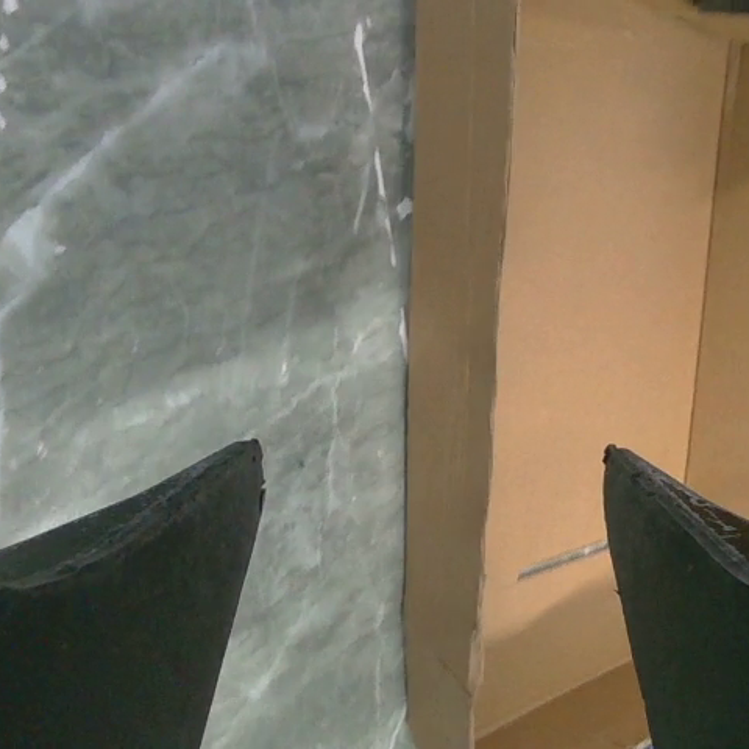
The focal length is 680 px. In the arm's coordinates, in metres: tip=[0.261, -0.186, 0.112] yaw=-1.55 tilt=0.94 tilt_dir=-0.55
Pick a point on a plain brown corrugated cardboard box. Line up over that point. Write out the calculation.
Plain brown corrugated cardboard box: pixel (682, 183)
Going straight down, the gripper lands at: (265, 395)
Gap right in the picture ≈ 0.206 m
Gap up in the picture ≈ 0.089 m
Picture right, in the arm's axes = (cos(yaw), sin(yaw)) = (cos(-1.55), sin(-1.55)) = (0.021, -1.000)
Picture up, in the arm's axes = (-sin(yaw), cos(yaw)) = (1.000, 0.021)
Move = gap right × picture right + gap up × picture up = 0.206 × (0.021, -1.000) + 0.089 × (1.000, 0.021) = (0.093, -0.204) m
Target = tip + move = (0.261, -0.186) + (0.093, -0.204) = (0.354, -0.390) m
Length of the move = √(0.093² + (-0.204)²) = 0.224 m
Lined up before moving (within 0.02 m)? 0.224 ≥ 0.02, so no
